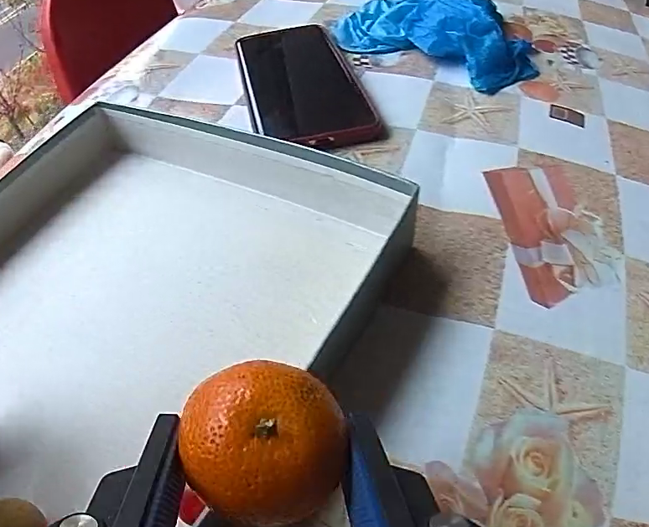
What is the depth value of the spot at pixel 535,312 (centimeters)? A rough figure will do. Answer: 21 centimeters from the camera.
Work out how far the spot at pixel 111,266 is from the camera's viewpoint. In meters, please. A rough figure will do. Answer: I'd estimate 0.24 meters.
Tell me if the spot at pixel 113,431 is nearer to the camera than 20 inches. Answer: Yep.
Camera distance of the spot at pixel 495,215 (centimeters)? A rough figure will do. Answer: Maybe 25 centimeters.
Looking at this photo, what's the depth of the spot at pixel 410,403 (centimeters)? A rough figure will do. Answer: Maybe 19 centimeters.
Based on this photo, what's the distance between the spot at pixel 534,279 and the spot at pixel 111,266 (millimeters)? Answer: Looks like 203 millimeters.
